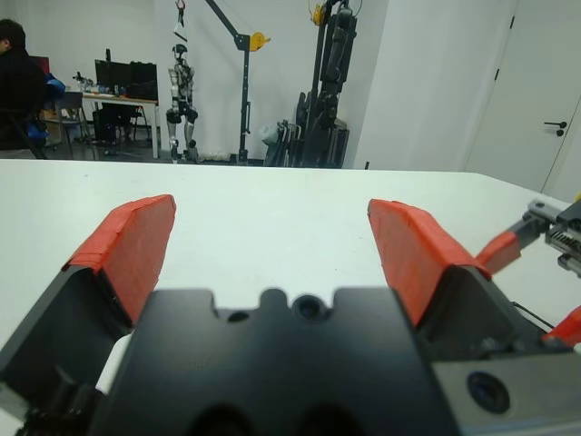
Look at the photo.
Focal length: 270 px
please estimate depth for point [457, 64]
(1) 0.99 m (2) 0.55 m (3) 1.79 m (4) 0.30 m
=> (3) 1.79 m
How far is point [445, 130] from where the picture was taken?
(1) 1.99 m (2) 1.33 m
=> (1) 1.99 m
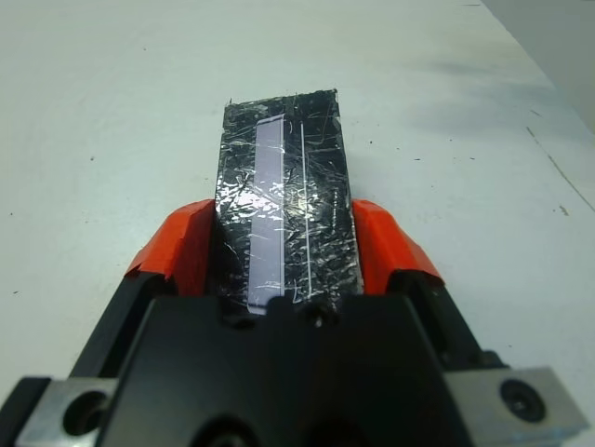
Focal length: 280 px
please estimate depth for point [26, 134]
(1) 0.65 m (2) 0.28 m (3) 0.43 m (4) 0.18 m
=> (4) 0.18 m
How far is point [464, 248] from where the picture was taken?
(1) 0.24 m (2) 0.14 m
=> (2) 0.14 m
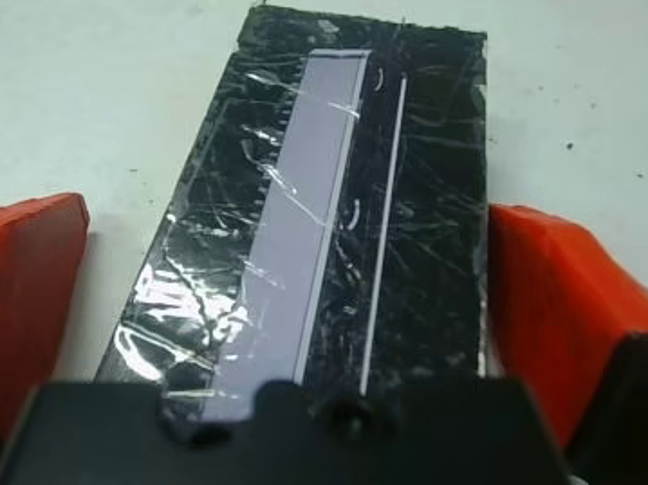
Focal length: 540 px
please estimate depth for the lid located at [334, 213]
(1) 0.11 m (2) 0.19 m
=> (1) 0.11 m
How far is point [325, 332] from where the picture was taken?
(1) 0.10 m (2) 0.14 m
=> (1) 0.10 m
